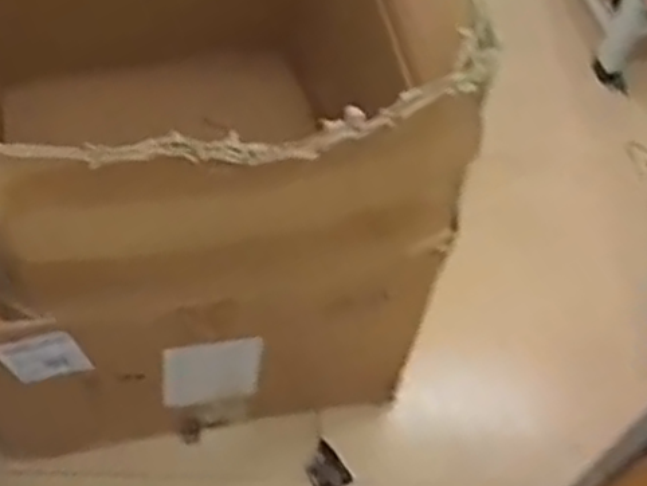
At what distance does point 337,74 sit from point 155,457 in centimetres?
59.2

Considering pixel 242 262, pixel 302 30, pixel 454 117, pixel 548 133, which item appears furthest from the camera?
pixel 548 133

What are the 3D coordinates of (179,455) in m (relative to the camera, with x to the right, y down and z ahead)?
(-0.179, 0.261, 1.117)

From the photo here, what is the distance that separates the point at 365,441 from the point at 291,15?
603mm

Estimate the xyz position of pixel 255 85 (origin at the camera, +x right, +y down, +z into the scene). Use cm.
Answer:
(-10.5, -24.3, 136.3)

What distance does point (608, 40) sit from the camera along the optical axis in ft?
4.718

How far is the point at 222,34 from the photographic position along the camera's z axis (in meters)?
1.334

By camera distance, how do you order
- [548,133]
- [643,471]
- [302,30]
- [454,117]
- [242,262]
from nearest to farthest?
[454,117], [242,262], [643,471], [302,30], [548,133]

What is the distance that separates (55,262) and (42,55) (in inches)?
28.23

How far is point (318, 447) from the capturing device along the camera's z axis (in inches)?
44.95

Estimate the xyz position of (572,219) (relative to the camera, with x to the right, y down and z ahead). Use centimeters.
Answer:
(37.7, -3.9, 142.4)

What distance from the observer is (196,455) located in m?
1.119

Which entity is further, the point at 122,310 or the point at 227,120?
the point at 227,120

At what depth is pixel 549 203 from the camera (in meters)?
1.439

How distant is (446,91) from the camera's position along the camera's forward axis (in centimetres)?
64.5

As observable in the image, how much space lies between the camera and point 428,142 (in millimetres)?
680

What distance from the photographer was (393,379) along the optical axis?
1.136 metres

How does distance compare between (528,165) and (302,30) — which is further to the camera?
(528,165)

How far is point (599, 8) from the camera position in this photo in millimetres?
1450

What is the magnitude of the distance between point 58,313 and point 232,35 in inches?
26.13

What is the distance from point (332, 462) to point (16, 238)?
1.918ft

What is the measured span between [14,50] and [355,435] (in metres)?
0.757
